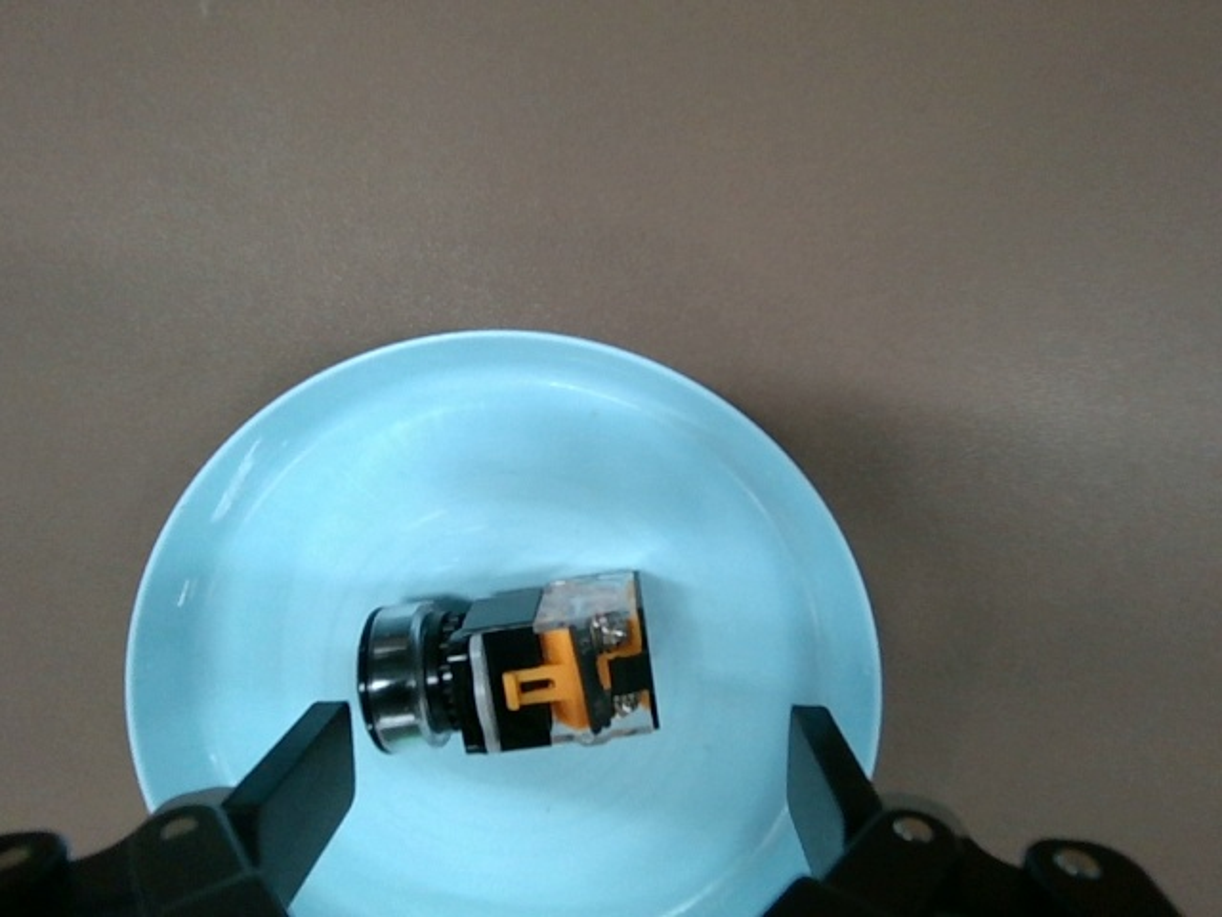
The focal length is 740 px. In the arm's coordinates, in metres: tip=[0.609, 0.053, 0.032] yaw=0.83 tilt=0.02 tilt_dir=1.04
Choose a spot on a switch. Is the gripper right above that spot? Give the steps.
Switch: at (516, 679)
Spot straight below the gripper: (571, 737)
Error right in the image ~ -0.012 m
Error up in the image ~ 0.013 m
Image right, in the arm's axes = (cos(yaw), sin(yaw)) = (cos(0.83), sin(0.83)) = (0.675, 0.738)
Image up, in the arm's axes = (-sin(yaw), cos(yaw)) = (-0.738, 0.675)
Move = error right * image right + error up * image up = -0.012 * (0.675, 0.738) + 0.013 * (-0.738, 0.675) = (-0.018, 0.000) m
Target = tip + move = (0.609, 0.053) + (-0.018, 0.000) = (0.591, 0.053) m
Distance to move = sqrt((-0.018)**2 + 0.000**2) = 0.018 m
Lined up (within 0.02 m)? 0.018 < 0.02, so yes
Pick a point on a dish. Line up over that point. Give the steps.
Dish: at (497, 449)
Spot straight below the gripper: (571, 737)
Error right in the image ~ -0.018 m
Error up in the image ~ 0.065 m
Image right, in the arm's axes = (cos(yaw), sin(yaw)) = (cos(0.83), sin(0.83)) = (0.675, 0.738)
Image up, in the arm's axes = (-sin(yaw), cos(yaw)) = (-0.738, 0.675)
Move = error right * image right + error up * image up = -0.018 * (0.675, 0.738) + 0.065 * (-0.738, 0.675) = (-0.060, 0.031) m
Target = tip + move = (0.609, 0.053) + (-0.060, 0.031) = (0.549, 0.084) m
Distance to move = sqrt((-0.060)**2 + 0.031**2) = 0.068 m
Lined up before moving (within 0.02 m)? 0.068 >= 0.02, so no
